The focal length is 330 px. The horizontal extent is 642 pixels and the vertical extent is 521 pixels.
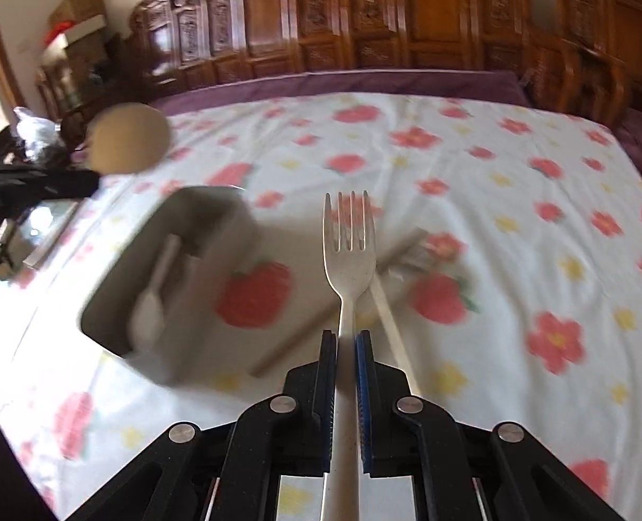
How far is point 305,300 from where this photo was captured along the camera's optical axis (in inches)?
11.22

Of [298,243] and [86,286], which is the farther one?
[86,286]

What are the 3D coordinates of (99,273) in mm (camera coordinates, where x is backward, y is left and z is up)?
(-378, 311, -18)

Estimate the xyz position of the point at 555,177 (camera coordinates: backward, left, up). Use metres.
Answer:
(-0.331, -0.302, 0.110)

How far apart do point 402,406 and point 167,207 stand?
367 mm

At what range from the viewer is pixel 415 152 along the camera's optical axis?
1.344 feet

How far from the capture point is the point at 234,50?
48.68 inches

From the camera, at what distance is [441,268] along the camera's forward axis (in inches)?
10.89

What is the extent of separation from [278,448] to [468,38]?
127.3cm

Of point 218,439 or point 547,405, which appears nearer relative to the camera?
point 218,439

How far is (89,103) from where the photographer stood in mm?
1347

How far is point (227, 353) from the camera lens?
263mm

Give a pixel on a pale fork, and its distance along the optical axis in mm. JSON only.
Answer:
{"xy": [347, 275], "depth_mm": 145}

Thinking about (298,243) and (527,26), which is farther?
(527,26)

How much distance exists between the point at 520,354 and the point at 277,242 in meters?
0.26

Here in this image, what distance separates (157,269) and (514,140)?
513 mm

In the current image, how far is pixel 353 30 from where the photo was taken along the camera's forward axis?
1015 mm

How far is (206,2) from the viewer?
1.12 metres
